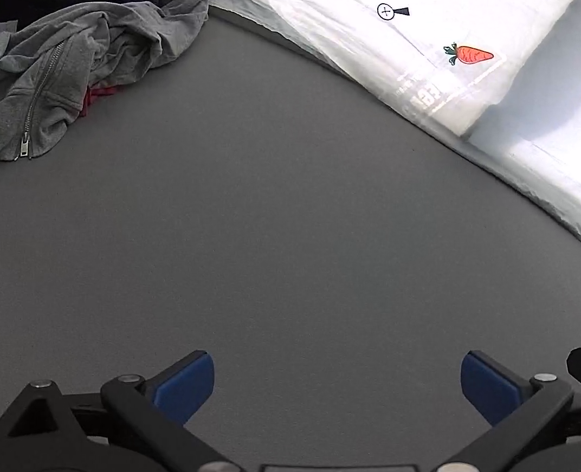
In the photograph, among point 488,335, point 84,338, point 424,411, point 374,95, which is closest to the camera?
point 84,338

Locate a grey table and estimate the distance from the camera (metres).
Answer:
[285, 217], 0.409 metres

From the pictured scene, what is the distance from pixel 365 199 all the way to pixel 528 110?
309 mm

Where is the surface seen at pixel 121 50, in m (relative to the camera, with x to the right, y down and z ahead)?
(-0.207, -0.222, 0.421)

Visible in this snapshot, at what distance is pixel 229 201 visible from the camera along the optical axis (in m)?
0.398

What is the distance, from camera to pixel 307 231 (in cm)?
40.6

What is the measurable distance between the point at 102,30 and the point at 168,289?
1.017 ft

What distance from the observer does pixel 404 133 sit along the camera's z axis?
0.584 metres

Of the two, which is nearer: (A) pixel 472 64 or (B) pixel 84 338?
(B) pixel 84 338

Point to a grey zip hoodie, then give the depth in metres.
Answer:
(30,92), 0.335 metres

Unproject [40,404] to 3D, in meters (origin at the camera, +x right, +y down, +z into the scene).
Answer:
(-0.063, 0.039, 0.080)

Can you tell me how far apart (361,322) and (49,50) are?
1.377ft

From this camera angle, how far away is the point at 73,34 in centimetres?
34.9

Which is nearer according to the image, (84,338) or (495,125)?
(84,338)

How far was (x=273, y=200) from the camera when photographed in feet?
1.369

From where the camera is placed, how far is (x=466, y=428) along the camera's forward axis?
0.321m

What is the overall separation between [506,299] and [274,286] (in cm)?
29.1

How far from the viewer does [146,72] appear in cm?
48.2

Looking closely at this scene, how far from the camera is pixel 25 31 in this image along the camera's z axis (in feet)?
1.076
